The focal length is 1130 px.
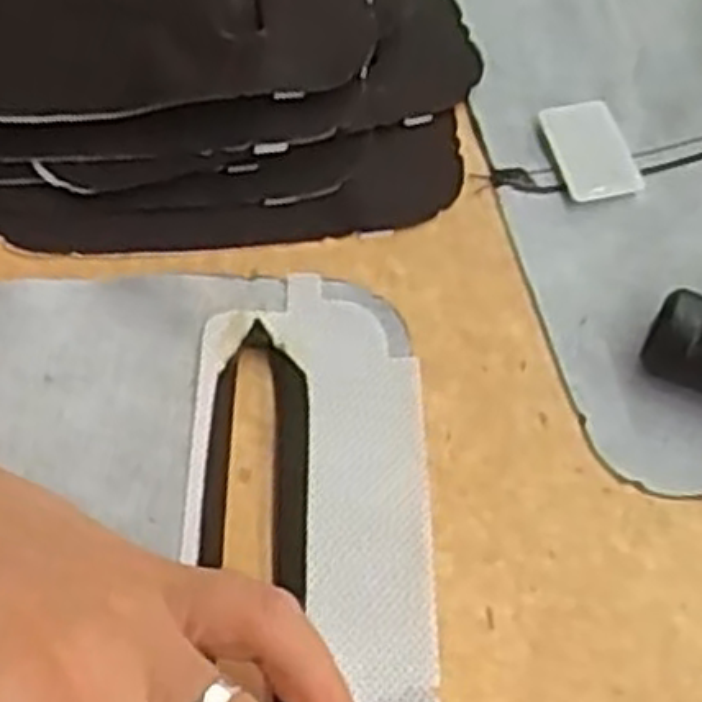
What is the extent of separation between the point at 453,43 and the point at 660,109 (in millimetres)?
59

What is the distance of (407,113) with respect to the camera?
0.306 meters

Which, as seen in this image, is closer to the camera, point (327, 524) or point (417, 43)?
point (327, 524)

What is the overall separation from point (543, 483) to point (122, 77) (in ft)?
0.484

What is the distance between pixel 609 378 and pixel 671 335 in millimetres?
18

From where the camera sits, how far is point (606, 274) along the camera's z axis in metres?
0.283

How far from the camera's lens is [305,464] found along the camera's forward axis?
0.257 m

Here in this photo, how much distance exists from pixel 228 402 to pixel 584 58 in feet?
0.474

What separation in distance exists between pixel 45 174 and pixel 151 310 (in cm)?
5.3

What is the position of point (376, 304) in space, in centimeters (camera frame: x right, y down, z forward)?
(0.6, -1.1, 27.2)

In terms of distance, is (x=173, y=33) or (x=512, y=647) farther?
(x=173, y=33)

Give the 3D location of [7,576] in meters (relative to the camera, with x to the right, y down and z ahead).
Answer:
(-0.062, 0.041, 0.201)

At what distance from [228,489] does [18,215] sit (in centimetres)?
9.7

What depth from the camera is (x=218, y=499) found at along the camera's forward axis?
0.252 metres

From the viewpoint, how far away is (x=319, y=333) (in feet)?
0.878

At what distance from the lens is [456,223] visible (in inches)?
11.56

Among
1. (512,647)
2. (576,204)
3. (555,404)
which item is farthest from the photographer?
(576,204)

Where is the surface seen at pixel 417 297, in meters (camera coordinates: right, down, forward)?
(0.016, -0.013, 0.282)

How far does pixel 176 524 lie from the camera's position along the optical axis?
249 millimetres

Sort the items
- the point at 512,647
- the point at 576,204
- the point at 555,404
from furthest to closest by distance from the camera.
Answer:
the point at 576,204 > the point at 555,404 > the point at 512,647

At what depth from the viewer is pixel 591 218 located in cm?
29.2

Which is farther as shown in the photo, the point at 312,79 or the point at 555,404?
the point at 312,79

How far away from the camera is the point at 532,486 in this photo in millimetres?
256
